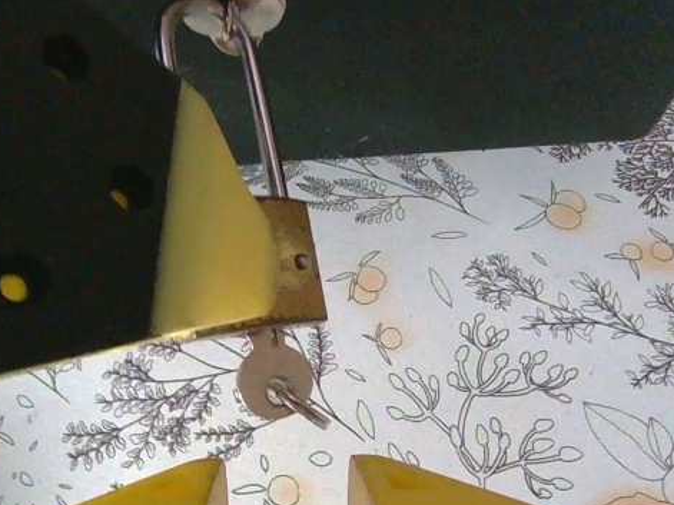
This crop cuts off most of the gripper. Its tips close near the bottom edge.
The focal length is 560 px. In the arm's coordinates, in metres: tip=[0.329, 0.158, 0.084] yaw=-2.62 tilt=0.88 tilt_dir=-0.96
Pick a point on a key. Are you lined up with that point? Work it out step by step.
Key: pixel (272, 378)
Going straight down, the gripper lands at: (313, 503)
Gap right in the image ≈ -0.004 m
Gap up in the image ≈ 0.019 m
Image right, in the arm's axes = (cos(yaw), sin(yaw)) = (cos(-2.62), sin(-2.62)) = (-0.867, -0.498)
Image up, in the arm's axes = (-sin(yaw), cos(yaw)) = (0.498, -0.867)
Move = gap right · image right + gap up · image up = -0.004 · (-0.867, -0.498) + 0.019 · (0.498, -0.867) = (0.013, -0.014) m
Goal = tip + move = (0.329, 0.158) + (0.013, -0.014) = (0.342, 0.144) m
Length of the move = √(0.013² + (-0.014)²) = 0.019 m
Lined up (within 0.02 m)? 0.019 < 0.02, so yes
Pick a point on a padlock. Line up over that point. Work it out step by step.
Padlock: pixel (301, 265)
Going straight down, the gripper lands at: (313, 503)
Gap right in the image ≈ 0.003 m
Gap up in the image ≈ 0.041 m
Image right, in the arm's axes = (cos(yaw), sin(yaw)) = (cos(-2.62), sin(-2.62)) = (-0.867, -0.498)
Image up, in the arm's axes = (-sin(yaw), cos(yaw)) = (0.498, -0.867)
Move = gap right · image right + gap up · image up = 0.003 · (-0.867, -0.498) + 0.041 · (0.498, -0.867) = (0.018, -0.037) m
Goal = tip + move = (0.329, 0.158) + (0.018, -0.037) = (0.347, 0.121) m
Length of the move = √(0.018² + (-0.037)²) = 0.041 m
Lined up before moving (within 0.02 m)? 0.041 ≥ 0.02, so no
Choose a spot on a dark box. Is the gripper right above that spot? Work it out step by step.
Dark box: pixel (462, 43)
Going straight down, the gripper lands at: (313, 503)
Gap right in the image ≈ 0.047 m
Gap up in the image ≈ 0.106 m
Image right, in the arm's axes = (cos(yaw), sin(yaw)) = (cos(-2.62), sin(-2.62)) = (-0.867, -0.498)
Image up, in the arm's axes = (-sin(yaw), cos(yaw)) = (0.498, -0.867)
Move = gap right · image right + gap up · image up = 0.047 · (-0.867, -0.498) + 0.106 · (0.498, -0.867) = (0.012, -0.115) m
Goal = tip + move = (0.329, 0.158) + (0.012, -0.115) = (0.341, 0.043) m
Length of the move = √(0.012² + (-0.115)²) = 0.116 m
Lined up (within 0.02 m)? 0.116 ≥ 0.02, so no
